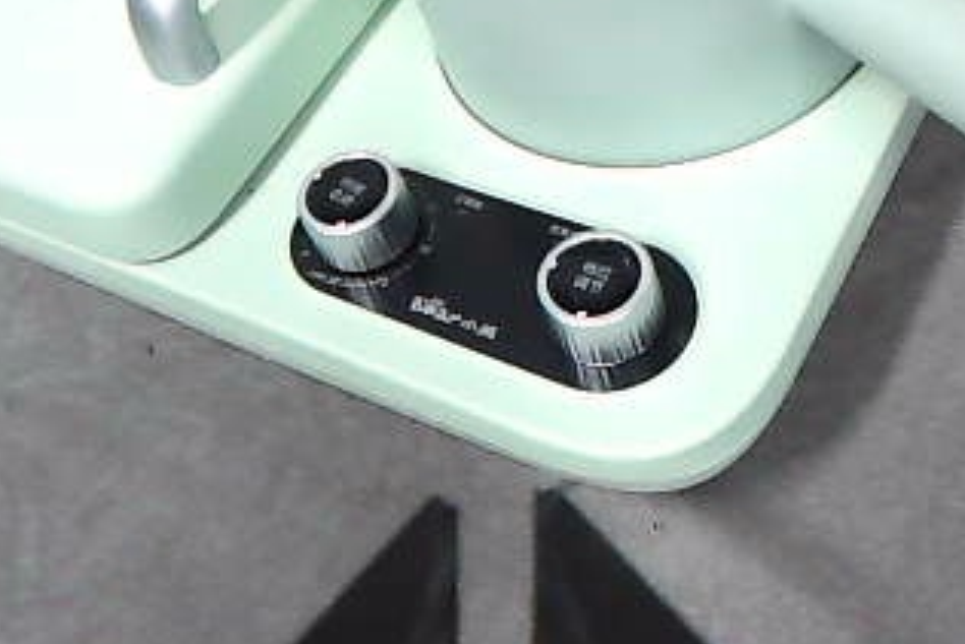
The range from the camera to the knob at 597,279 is 37.7 centimetres.
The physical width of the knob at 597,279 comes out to 3.1 centimetres.
